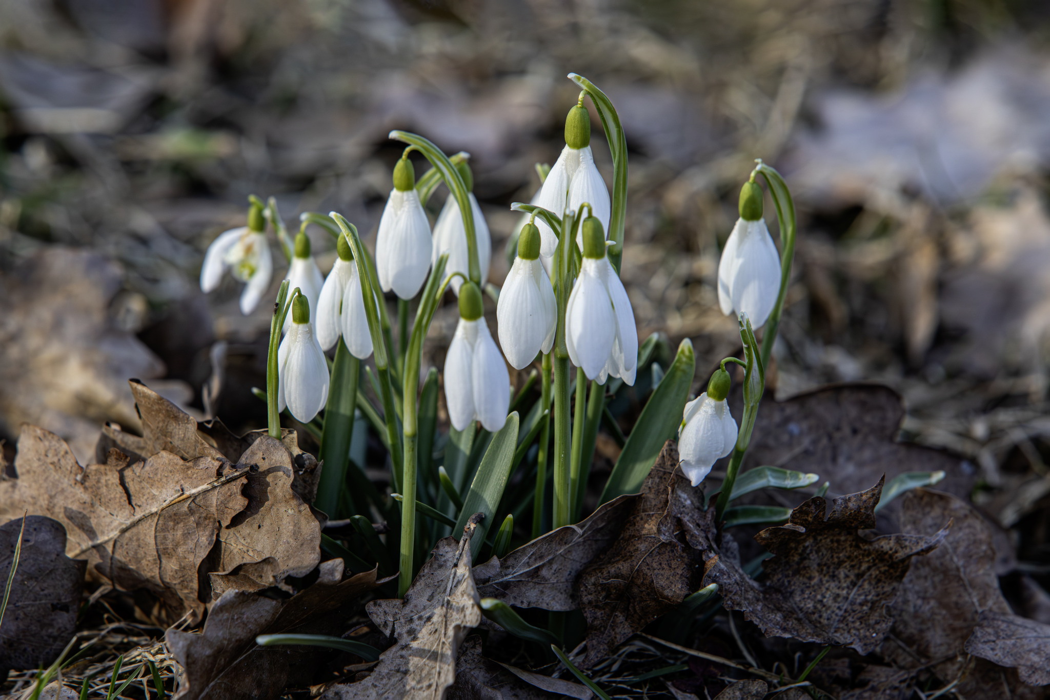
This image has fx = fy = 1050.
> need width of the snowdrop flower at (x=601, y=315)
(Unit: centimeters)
1.4 cm
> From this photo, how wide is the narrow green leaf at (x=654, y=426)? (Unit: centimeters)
0.9 cm
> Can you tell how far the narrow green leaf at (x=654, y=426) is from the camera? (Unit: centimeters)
25.3 cm
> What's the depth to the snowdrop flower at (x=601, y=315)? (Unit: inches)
8.2 in
